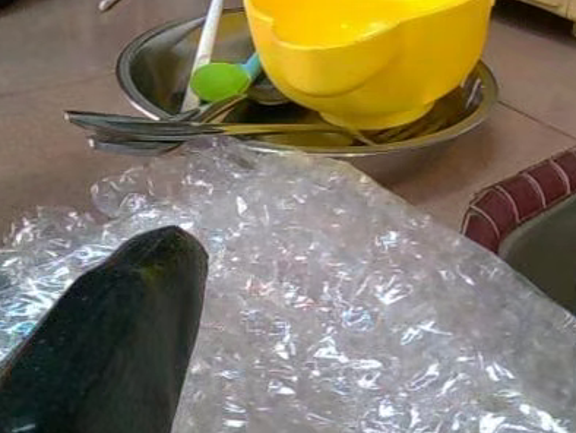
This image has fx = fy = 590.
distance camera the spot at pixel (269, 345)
The estimated depth of the spot at pixel (269, 345) from the camera is 121 mm.
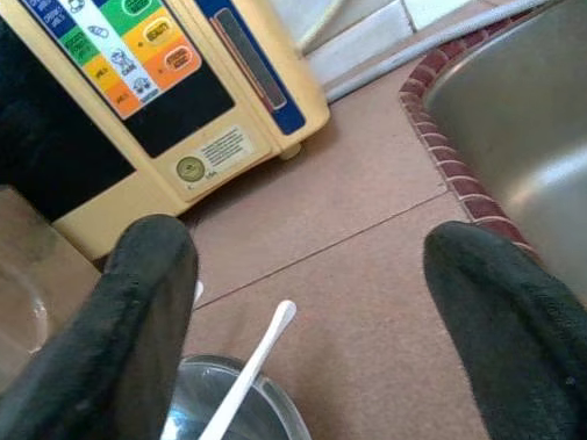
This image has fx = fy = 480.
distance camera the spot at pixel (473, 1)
The estimated depth of the spot at pixel (473, 1) from the camera is 410 mm.
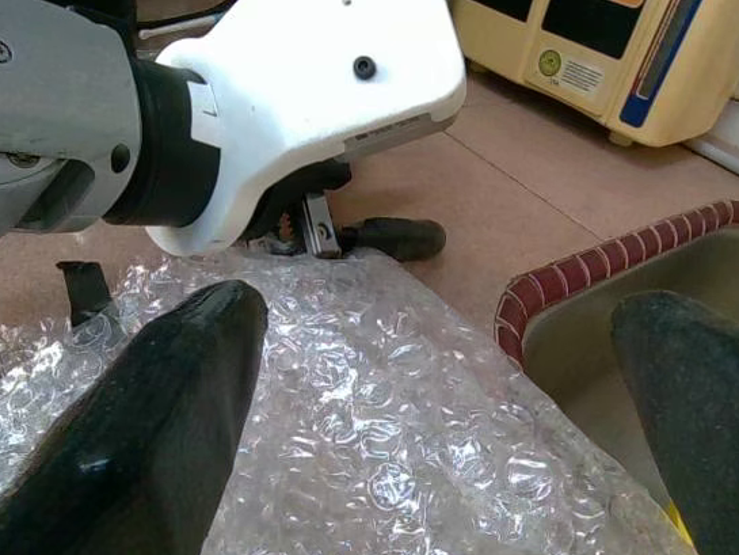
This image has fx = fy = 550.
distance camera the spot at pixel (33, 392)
The estimated depth of the spot at pixel (33, 392) from the camera is 140 mm.
